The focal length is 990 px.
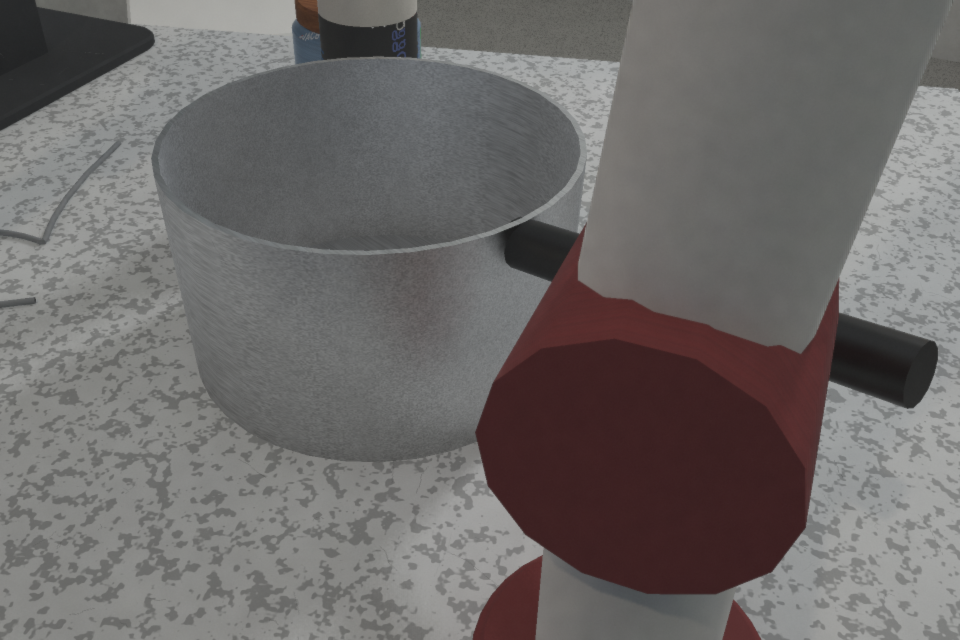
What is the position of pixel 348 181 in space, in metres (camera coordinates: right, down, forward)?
(-0.077, -0.081, 0.578)

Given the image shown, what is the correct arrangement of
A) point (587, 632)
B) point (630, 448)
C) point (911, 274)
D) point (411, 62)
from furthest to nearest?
point (911, 274)
point (411, 62)
point (587, 632)
point (630, 448)

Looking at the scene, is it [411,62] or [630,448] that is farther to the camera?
[411,62]

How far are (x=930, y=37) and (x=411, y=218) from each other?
0.434m

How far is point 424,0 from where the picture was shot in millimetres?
3325

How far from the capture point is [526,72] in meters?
0.819

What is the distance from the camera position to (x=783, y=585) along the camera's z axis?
401mm

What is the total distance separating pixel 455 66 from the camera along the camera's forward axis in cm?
53.4

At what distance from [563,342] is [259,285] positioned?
21.6 centimetres

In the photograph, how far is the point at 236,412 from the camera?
1.526 feet

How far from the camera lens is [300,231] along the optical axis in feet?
1.910

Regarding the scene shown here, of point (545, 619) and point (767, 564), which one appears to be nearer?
point (767, 564)

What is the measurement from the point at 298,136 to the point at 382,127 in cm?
4.8

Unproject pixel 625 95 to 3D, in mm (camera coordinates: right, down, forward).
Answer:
(30, -46, 204)

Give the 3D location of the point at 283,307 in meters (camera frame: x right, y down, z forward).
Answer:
(-0.080, -0.005, 0.403)

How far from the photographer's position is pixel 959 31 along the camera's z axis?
115.55 inches

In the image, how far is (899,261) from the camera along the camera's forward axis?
0.598m

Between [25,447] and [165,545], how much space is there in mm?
97

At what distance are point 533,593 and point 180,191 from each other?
264 mm

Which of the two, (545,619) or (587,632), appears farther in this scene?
(545,619)

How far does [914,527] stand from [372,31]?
15.42 inches

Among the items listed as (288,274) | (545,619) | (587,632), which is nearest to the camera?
(587,632)

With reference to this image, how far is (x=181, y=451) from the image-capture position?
456 mm
